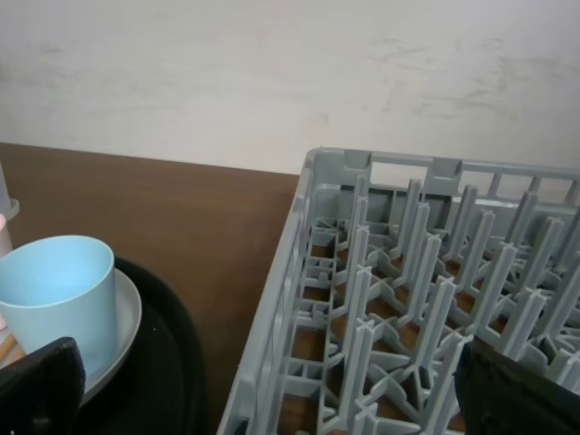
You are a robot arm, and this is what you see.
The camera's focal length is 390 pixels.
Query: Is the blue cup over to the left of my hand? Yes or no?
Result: yes
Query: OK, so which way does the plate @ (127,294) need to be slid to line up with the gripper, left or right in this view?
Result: right
